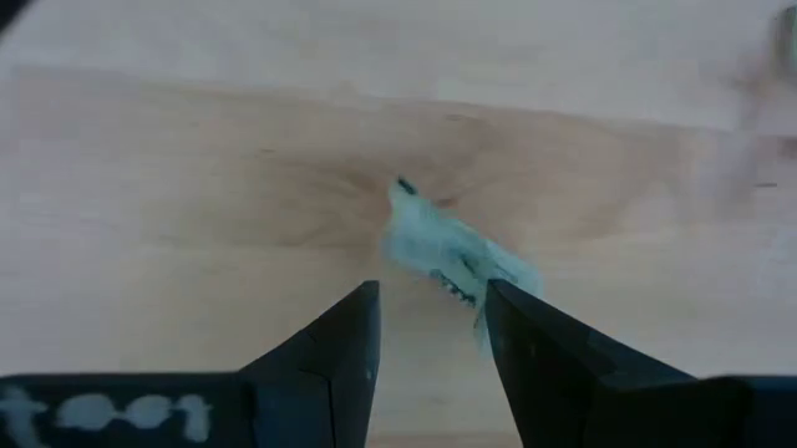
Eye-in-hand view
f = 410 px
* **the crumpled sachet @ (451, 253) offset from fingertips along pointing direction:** 8 millimetres.
